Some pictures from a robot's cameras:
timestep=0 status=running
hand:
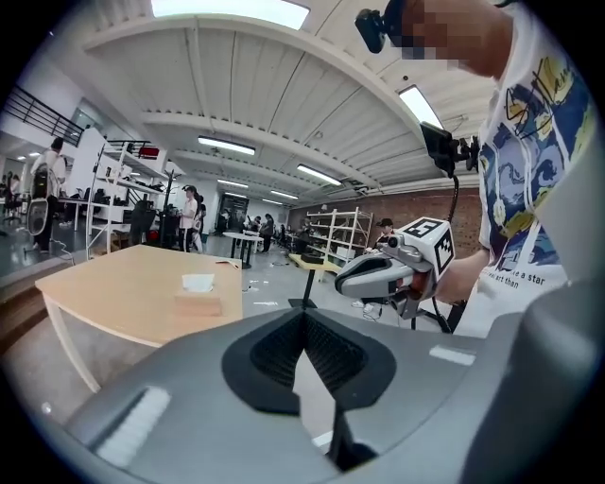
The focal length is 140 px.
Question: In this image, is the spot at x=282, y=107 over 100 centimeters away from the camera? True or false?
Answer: true

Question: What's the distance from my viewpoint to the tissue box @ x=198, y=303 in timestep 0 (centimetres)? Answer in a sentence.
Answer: Measured from the camera, the tissue box @ x=198, y=303 in timestep 0 is 42 centimeters away.

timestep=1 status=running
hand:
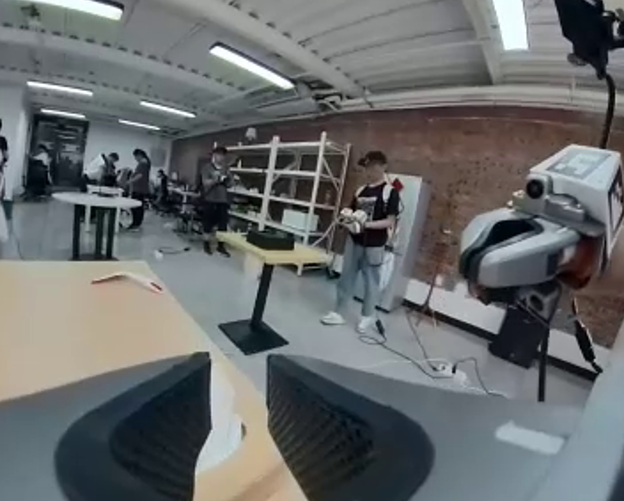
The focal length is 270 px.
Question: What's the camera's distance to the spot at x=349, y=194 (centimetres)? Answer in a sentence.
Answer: From the lens, the spot at x=349, y=194 is about 403 centimeters away.

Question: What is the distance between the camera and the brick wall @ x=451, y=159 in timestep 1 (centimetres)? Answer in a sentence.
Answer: The range from the camera to the brick wall @ x=451, y=159 in timestep 1 is 313 centimeters.

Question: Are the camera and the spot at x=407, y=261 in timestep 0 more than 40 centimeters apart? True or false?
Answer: false

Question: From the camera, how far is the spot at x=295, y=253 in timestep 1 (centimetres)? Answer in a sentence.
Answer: The depth at the spot at x=295, y=253 in timestep 1 is 176 centimeters.

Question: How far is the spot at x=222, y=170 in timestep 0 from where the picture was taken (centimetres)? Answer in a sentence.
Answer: The estimated depth of the spot at x=222, y=170 in timestep 0 from the camera is 459 centimeters.

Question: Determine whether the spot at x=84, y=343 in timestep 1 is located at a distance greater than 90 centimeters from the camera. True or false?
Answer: false

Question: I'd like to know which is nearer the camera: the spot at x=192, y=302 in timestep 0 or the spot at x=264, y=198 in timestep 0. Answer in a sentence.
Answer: In the depth comparison of the spot at x=192, y=302 in timestep 0 and the spot at x=264, y=198 in timestep 0, the closer one is the spot at x=192, y=302 in timestep 0.

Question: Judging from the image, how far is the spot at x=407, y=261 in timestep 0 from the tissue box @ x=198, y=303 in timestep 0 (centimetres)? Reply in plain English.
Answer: Straight-line distance, the spot at x=407, y=261 in timestep 0 to the tissue box @ x=198, y=303 in timestep 0: 61 centimeters.

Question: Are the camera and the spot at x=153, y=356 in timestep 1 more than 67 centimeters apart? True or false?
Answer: false

